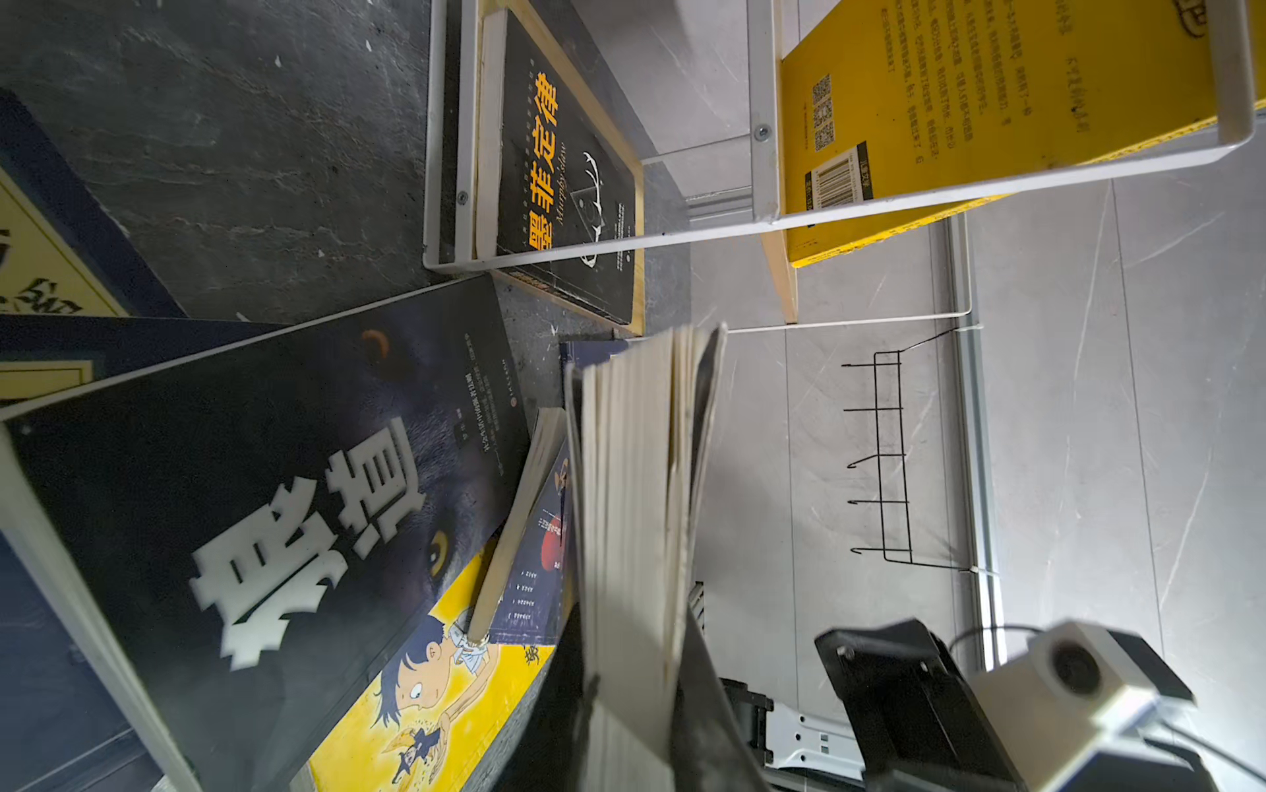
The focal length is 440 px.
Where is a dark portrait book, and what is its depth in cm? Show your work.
Position in the image: (252, 499)
Edge pixels: (229, 344), (335, 723)
Size in pixels = √((335 - 229)² + (723 - 344)²) = 394 px
True size ≈ 14.1 cm
Depth = focal length × true size / size in pixels = 440 × 14.1 / 394 = 15.7 cm
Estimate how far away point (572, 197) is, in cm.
34.5
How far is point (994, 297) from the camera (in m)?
0.753
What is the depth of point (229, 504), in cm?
14.3
